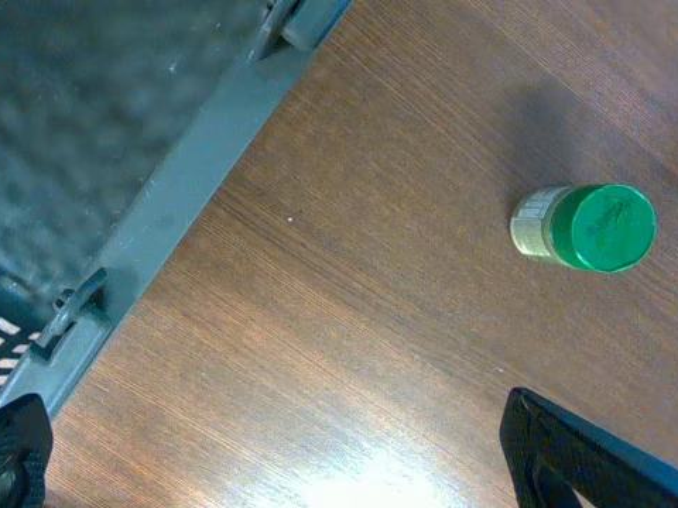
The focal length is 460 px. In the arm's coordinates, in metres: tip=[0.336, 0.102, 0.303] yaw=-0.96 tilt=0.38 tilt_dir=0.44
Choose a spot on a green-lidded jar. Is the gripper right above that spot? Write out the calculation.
Green-lidded jar: at (584, 226)
Where the gripper would land: (254, 265)
Gap right in the picture ≈ 0.242 m
Gap up in the picture ≈ 0.038 m
Picture right, in the arm's axes = (cos(yaw), sin(yaw)) = (cos(-0.96), sin(-0.96)) = (0.574, -0.819)
Picture up, in the arm's axes = (-sin(yaw), cos(yaw)) = (0.819, 0.574)
Move = gap right × picture right + gap up × picture up = 0.242 × (0.574, -0.819) + 0.038 × (0.819, 0.574) = (0.170, -0.176) m
Goal = tip + move = (0.336, 0.102) + (0.170, -0.176) = (0.506, -0.074) m
Distance to move = √(0.170² + (-0.176)²) = 0.245 m
Lined up (within 0.02 m)? 0.245 ≥ 0.02, so no
